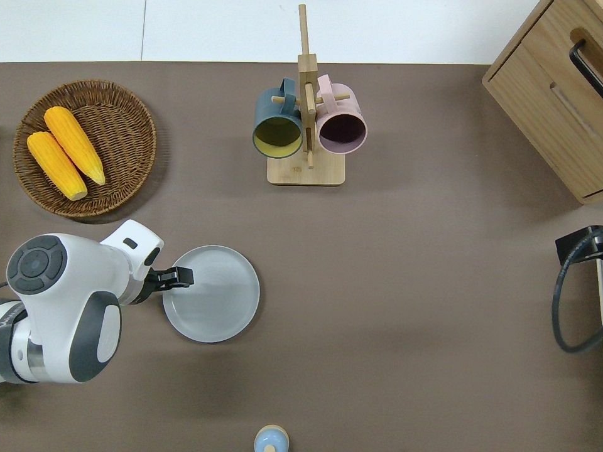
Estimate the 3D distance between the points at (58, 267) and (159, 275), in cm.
24.2
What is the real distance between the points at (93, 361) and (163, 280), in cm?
22.7
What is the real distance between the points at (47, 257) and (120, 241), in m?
0.151
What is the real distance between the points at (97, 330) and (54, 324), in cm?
4.5
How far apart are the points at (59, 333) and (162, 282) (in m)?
0.236
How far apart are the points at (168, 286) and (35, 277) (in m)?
0.282
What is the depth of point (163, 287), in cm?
74.4
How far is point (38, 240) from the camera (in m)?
0.496
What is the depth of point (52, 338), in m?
0.490
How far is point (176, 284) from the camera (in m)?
0.763
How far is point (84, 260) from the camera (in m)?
0.511
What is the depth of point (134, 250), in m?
0.631
